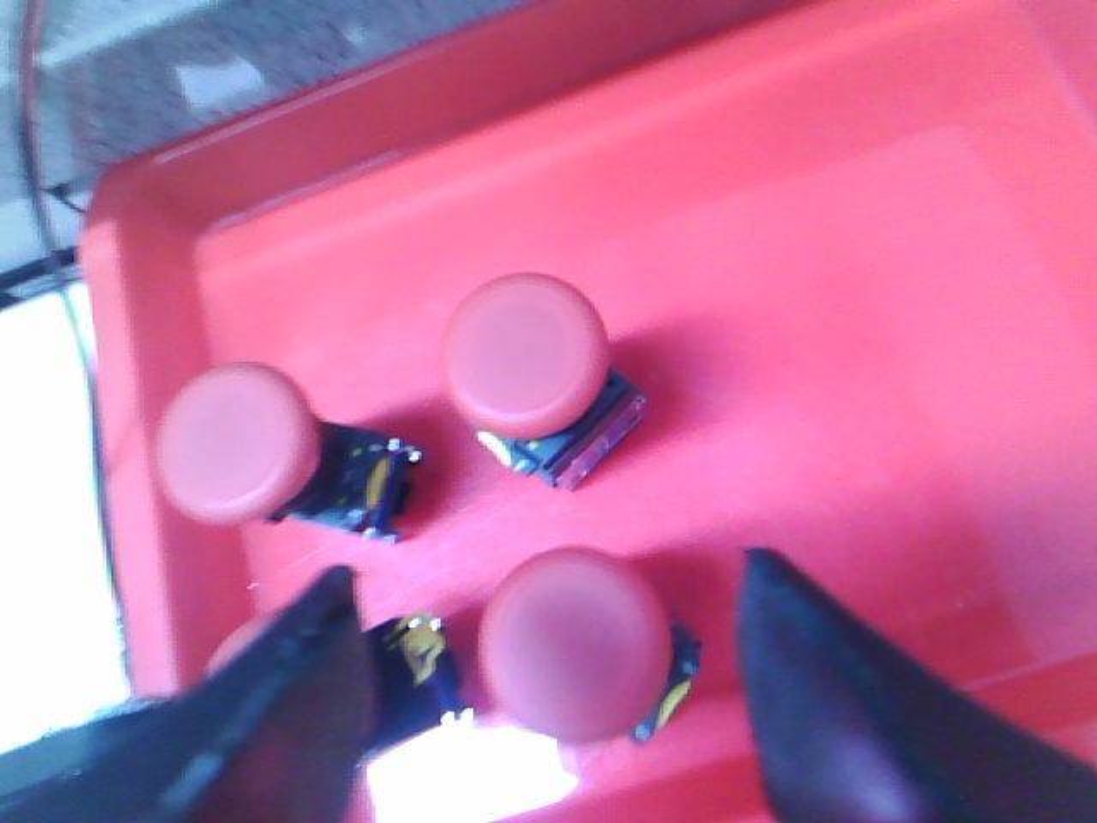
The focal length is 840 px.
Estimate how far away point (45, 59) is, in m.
0.213
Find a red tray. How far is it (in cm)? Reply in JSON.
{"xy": [820, 213], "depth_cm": 26.2}
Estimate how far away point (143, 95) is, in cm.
23.0
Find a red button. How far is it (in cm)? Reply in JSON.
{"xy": [527, 343], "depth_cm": 18.6}
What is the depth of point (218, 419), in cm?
19.6
